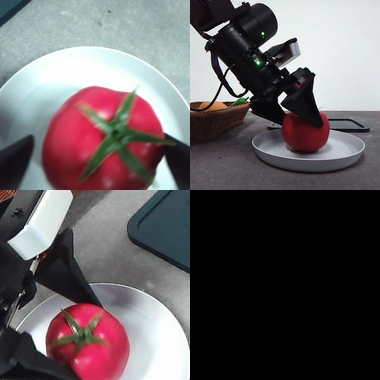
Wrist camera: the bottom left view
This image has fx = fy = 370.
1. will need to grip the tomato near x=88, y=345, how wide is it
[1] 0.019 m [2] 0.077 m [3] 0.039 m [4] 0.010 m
2
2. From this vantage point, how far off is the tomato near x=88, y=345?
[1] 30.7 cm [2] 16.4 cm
1
